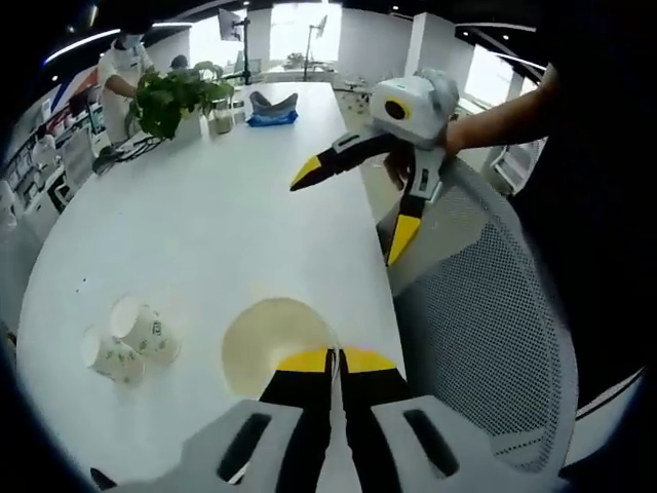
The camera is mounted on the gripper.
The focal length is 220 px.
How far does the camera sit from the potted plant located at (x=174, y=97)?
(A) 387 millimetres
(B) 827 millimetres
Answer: (A) 387 millimetres
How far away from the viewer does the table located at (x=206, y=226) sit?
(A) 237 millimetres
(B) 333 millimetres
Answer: (B) 333 millimetres
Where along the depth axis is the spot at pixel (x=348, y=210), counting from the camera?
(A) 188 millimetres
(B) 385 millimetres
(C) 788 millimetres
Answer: (B) 385 millimetres
